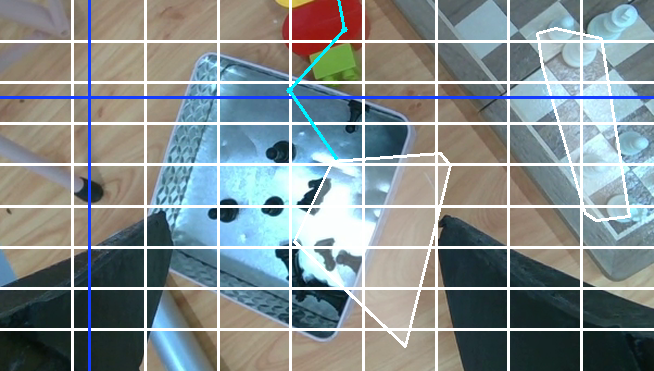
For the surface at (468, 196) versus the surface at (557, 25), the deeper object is the surface at (468, 196).
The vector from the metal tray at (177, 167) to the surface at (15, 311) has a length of 32 centimeters.
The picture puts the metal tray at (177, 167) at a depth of 38 centimeters.
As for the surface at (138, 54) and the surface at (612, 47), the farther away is the surface at (138, 54).
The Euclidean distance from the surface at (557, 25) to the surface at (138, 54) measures 34 centimeters.
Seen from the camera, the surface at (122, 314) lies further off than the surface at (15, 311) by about 4 centimeters.
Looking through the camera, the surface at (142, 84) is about 42 centimeters away.
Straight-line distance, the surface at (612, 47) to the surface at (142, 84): 37 centimeters.
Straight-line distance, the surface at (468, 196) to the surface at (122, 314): 29 centimeters.
